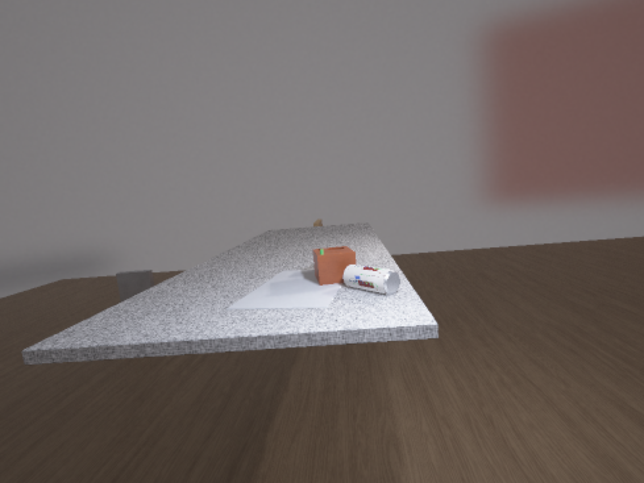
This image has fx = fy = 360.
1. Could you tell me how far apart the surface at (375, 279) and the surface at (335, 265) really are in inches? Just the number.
6.0
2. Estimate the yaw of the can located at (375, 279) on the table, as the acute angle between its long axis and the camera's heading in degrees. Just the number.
39
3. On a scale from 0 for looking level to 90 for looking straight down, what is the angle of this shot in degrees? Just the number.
7
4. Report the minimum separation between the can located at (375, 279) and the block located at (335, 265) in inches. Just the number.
0.8
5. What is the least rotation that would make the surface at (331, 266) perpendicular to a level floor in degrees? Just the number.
0
